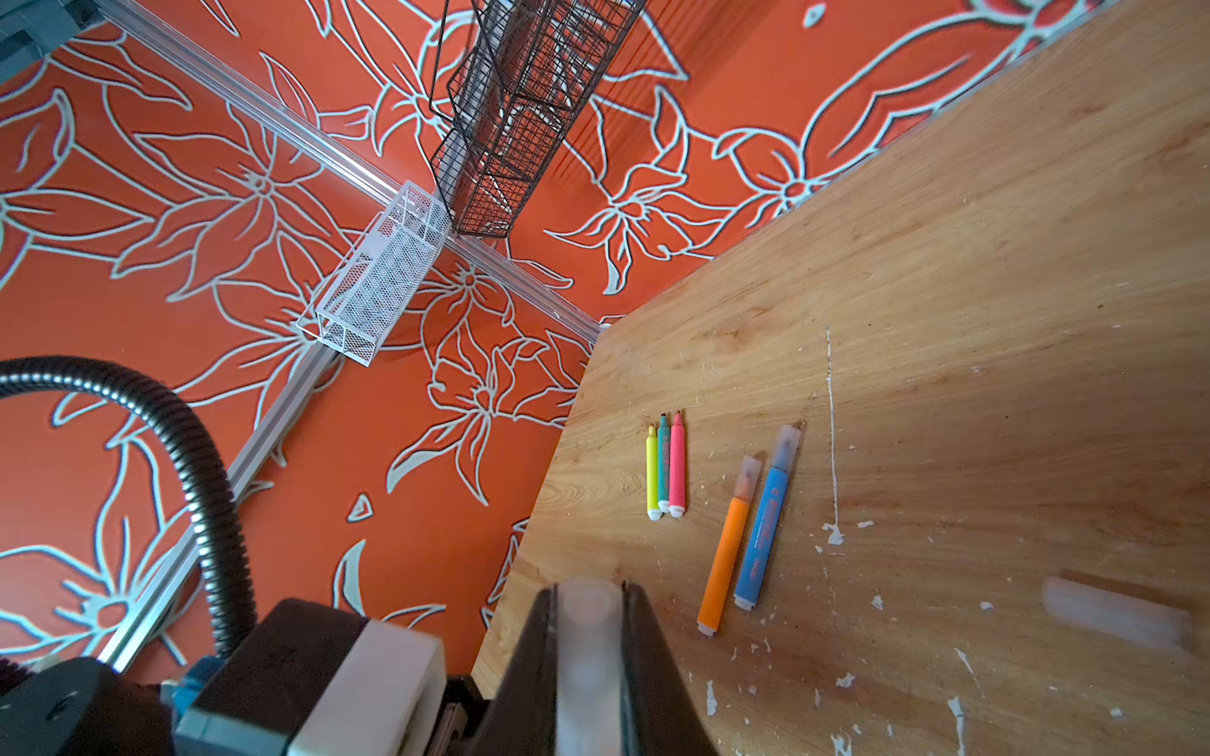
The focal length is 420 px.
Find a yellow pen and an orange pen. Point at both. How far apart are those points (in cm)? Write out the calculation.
Yellow pen: at (653, 450), depth ≈ 49.6 cm
Orange pen: at (745, 486), depth ≈ 35.5 cm
Difference across the image ≈ 5.7 cm
Depth difference = 49.6 - 35.5 = 14.1 cm
Total distance = √(difference across the image² + depth difference²) = √(5.7² + 14.1²) = 15.2 cm
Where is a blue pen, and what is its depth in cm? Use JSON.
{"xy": [750, 581], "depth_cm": 30.7}
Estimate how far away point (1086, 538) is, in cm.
18.7
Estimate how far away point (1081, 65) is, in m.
0.29
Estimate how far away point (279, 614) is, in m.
0.11
